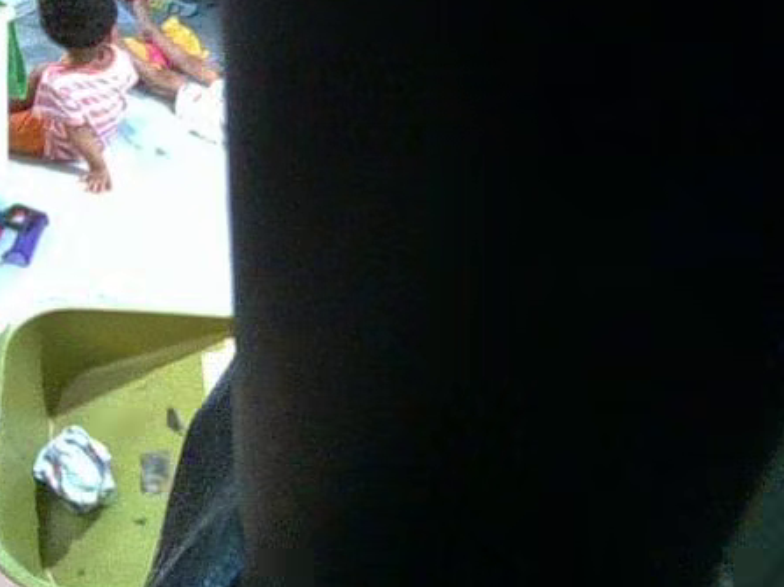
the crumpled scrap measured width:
6.2 centimeters
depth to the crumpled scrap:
52.0 centimeters
